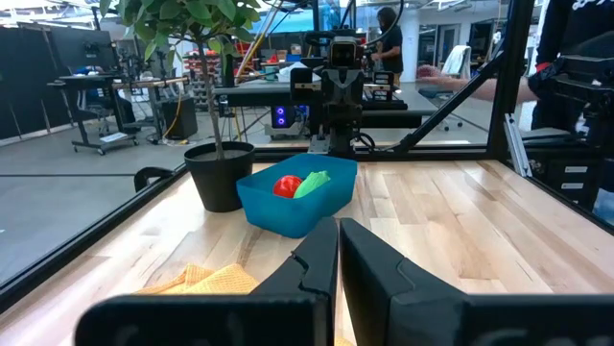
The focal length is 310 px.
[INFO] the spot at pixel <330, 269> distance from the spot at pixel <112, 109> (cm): 483.6
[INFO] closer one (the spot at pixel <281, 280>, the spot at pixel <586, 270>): spot at pixel <281, 280>
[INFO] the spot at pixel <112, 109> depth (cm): 404.8
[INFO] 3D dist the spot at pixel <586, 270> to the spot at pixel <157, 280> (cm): 51.4
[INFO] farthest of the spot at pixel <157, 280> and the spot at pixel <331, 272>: spot at pixel <157, 280>
